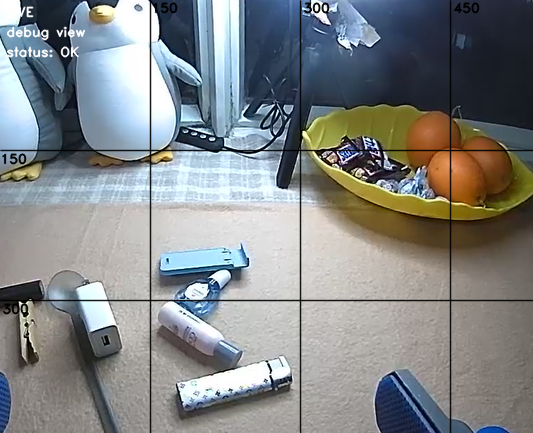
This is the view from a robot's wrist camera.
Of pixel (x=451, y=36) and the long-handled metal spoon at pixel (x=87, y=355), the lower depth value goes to the long-handled metal spoon at pixel (x=87, y=355).
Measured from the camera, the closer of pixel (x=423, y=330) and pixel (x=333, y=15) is pixel (x=423, y=330).
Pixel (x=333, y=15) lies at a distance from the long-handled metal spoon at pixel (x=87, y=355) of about 15.8 inches.
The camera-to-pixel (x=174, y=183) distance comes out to 19.3 inches.
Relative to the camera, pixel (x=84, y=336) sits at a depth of 12.5 inches.
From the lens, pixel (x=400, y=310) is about 14.4 inches away.
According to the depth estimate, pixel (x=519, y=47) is 22.4 inches from the camera.
